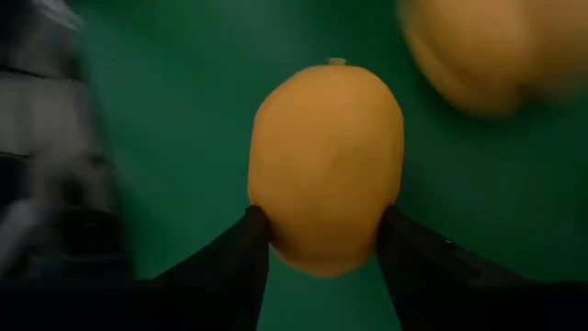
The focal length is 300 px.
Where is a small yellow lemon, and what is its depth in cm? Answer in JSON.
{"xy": [326, 165], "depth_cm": 9.0}
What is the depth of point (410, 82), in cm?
16.4
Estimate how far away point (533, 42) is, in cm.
10.3
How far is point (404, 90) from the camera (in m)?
0.164
